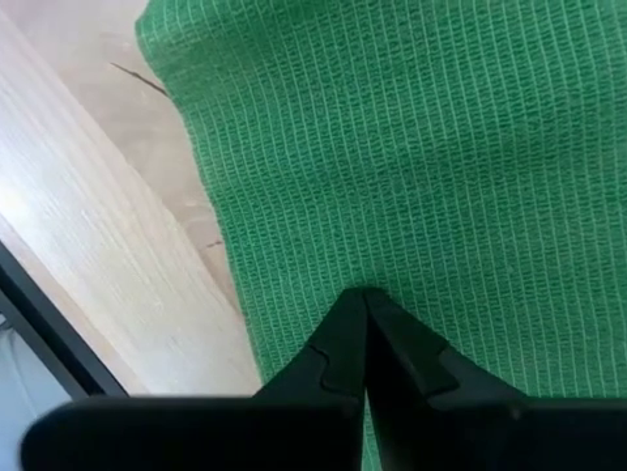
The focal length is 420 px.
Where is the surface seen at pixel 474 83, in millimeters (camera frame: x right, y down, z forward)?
(34, -32, 89)

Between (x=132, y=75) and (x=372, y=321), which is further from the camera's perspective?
(x=132, y=75)

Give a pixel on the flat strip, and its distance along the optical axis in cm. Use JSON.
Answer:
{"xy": [302, 283], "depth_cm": 10.8}

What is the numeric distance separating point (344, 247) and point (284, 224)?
16mm

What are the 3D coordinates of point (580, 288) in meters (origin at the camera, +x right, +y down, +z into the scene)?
(0.060, 0.012, 0.093)

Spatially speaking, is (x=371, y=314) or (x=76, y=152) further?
(x=76, y=152)

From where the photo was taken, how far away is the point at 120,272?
0.402 ft

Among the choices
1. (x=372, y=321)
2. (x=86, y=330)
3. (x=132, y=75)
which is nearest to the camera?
(x=372, y=321)

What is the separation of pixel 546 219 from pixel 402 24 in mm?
53

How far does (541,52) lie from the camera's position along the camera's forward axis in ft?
0.278

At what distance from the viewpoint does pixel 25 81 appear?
117 millimetres

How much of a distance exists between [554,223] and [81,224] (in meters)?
0.124

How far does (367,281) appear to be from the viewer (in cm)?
10.5

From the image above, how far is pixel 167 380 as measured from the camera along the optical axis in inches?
4.99

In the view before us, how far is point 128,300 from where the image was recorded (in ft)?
0.407

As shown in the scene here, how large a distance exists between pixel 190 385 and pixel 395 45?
4.21 inches

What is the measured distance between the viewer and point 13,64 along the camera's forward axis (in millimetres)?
116

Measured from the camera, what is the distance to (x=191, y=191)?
0.366 ft
